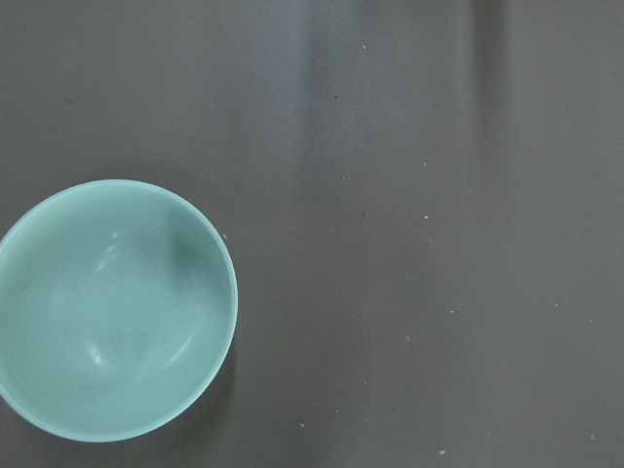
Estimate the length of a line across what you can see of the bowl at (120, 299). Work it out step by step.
Real span ≈ 13.3 cm
Edge pixels: (118, 180), (118, 439)
Span in the image = 439 − 180 = 259 px
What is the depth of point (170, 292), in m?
0.28
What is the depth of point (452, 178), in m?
0.31
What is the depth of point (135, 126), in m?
0.31
